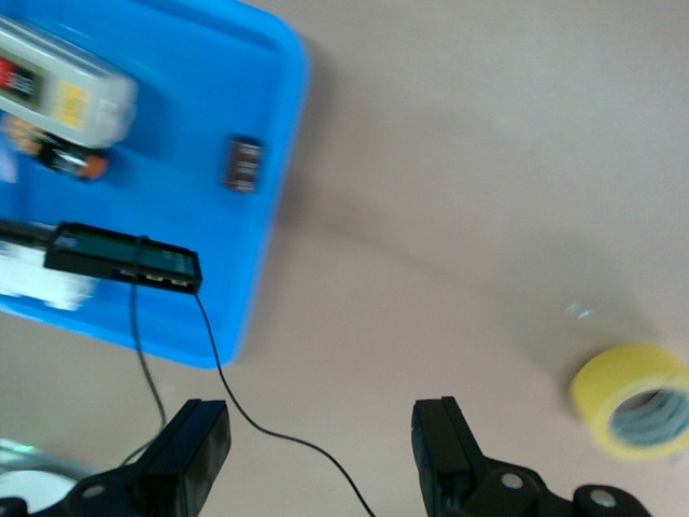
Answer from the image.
Query: From this vantage point, how far off is the spot at 445,297, in mm?
Result: About 410 mm
Query: How far into the scene is the blue tray at 259,248, counting from the camera, in mm? (Use N/A if it's out of view.)
Result: About 367 mm
Query: What's the range from the camera to the spot at 550,221, in mm?
Result: About 371 mm
